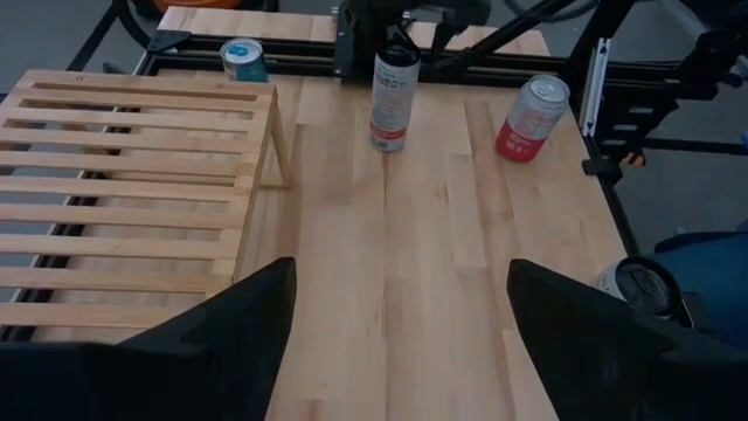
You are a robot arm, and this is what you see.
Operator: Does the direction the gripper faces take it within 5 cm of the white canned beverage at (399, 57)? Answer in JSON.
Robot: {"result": false}
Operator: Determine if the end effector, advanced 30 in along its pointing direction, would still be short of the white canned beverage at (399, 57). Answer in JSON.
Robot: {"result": false}
